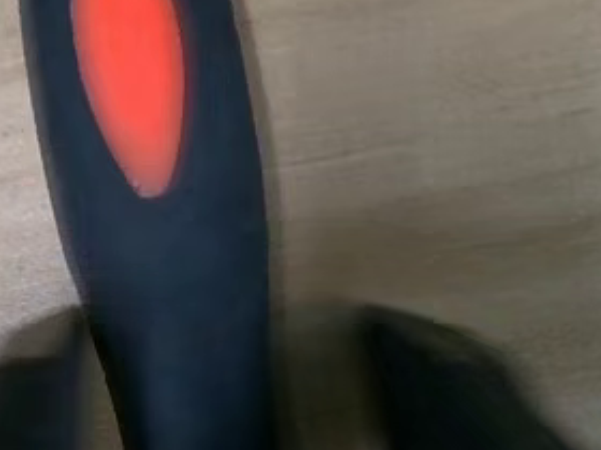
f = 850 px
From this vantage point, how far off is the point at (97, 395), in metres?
Around 0.102 m

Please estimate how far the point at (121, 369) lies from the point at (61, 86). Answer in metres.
Around 0.033 m

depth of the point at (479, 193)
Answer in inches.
Around 4.7 in

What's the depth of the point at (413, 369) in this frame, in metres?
Around 0.089 m

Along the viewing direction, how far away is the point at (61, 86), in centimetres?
Around 9.4 cm

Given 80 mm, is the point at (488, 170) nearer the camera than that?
No

